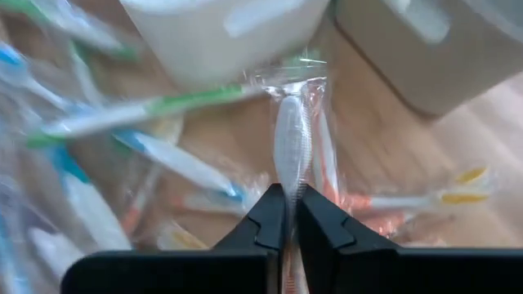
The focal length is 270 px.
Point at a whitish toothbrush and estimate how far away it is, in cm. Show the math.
Pixel: (164, 153)
Endpoints: (123, 130), (244, 197)
Size in pixels = √((244 − 123)² + (197 − 130)²) = 138 px
True size ≈ 7.9 cm
Distance = focal length × true size ÷ size in pixels = 270 × 7.9 ÷ 138 = 15.5 cm
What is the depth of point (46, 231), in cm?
13.6
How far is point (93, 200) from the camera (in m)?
0.14
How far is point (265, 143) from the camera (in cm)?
17.7
